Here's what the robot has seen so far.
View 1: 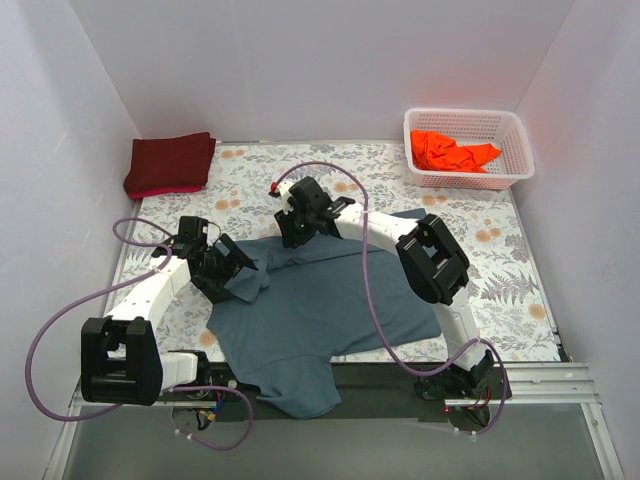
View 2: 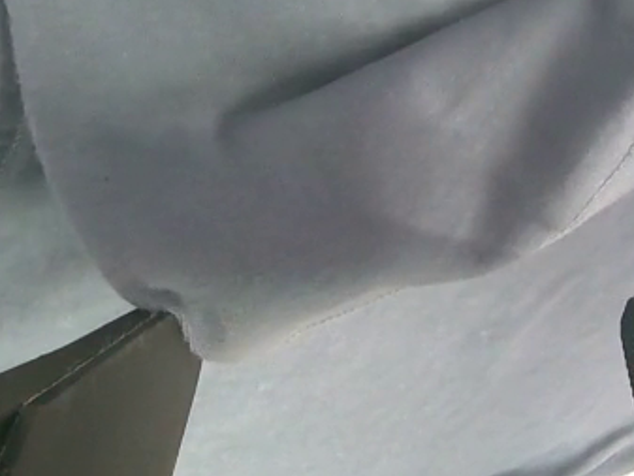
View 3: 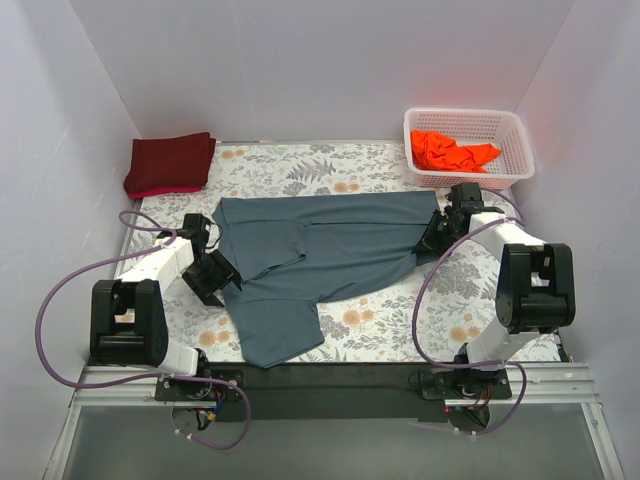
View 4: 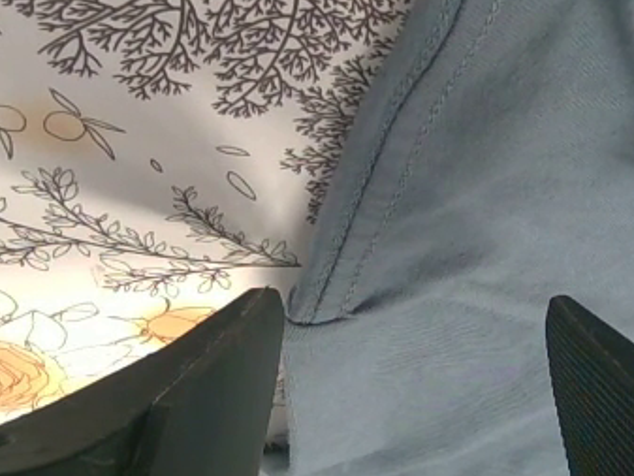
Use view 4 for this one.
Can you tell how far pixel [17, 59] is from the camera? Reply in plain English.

By my estimate, pixel [17, 59] is 0.12 metres from the camera.

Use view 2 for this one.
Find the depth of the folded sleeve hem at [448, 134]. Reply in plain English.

Seen from the camera, the folded sleeve hem at [448, 134] lies at a depth of 0.16 metres.

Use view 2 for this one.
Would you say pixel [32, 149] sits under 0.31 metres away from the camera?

Yes.

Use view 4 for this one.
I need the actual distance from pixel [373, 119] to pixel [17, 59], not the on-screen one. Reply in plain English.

The distance separating pixel [373, 119] and pixel [17, 59] is roughly 0.06 metres.

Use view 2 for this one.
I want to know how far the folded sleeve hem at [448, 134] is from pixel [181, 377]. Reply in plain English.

As the crow flies, the folded sleeve hem at [448, 134] to pixel [181, 377] is 0.07 metres.

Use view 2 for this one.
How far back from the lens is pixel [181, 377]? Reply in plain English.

The camera is separated from pixel [181, 377] by 0.14 metres.

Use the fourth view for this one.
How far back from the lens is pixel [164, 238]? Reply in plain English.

In camera coordinates, pixel [164, 238] has a depth of 0.16 metres.

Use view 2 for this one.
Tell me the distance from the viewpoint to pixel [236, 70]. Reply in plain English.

By my estimate, pixel [236, 70] is 0.16 metres from the camera.

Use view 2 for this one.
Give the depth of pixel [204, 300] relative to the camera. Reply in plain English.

The range from the camera to pixel [204, 300] is 0.14 metres.

